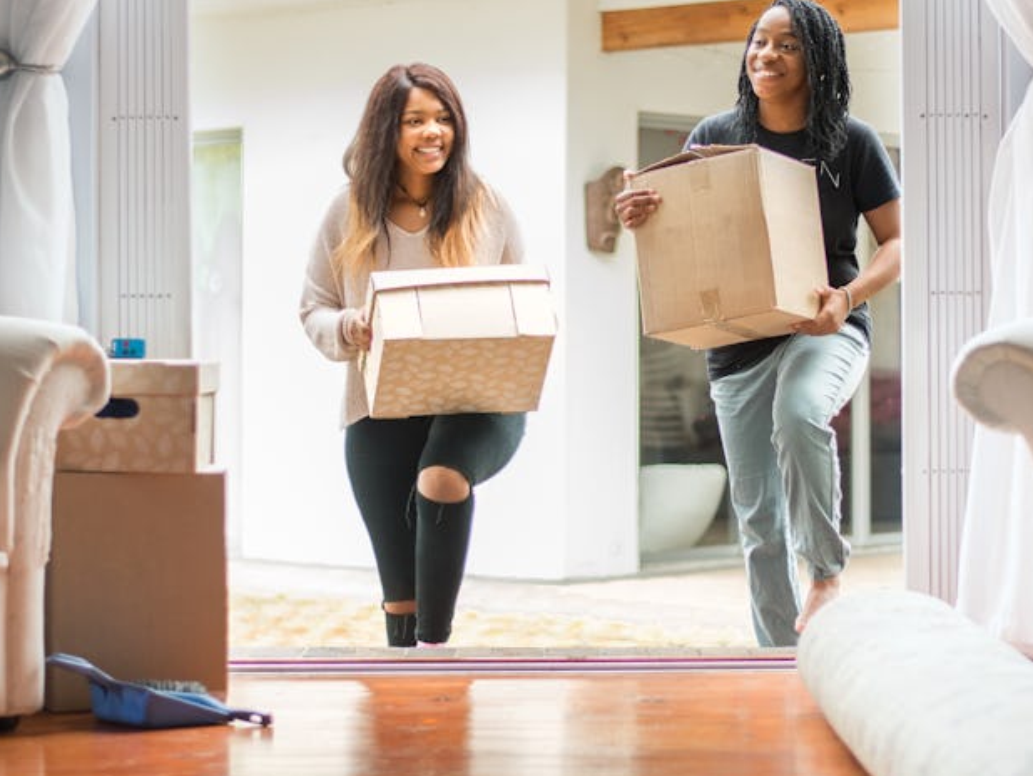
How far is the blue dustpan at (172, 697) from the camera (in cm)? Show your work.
Edges: (46, 663), (272, 718)
Actual span ≈ 39.6 cm
Span in the image = √((272 − 46)² + (718 − 663)²) = 233 px
Focal length ≈ 1890 px
Depth = focal length × actual span ÷ span in the image = 1890 × 39.6 ÷ 233 = 321.2 cm
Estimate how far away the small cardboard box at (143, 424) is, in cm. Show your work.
Edges: (58, 440), (215, 440)
Actual span ≈ 28.8 cm
Span in the image = 215 − 58 = 157 px
Depth = focal length × actual span ÷ span in the image = 1890 × 28.8 ÷ 157 = 346.7 cm
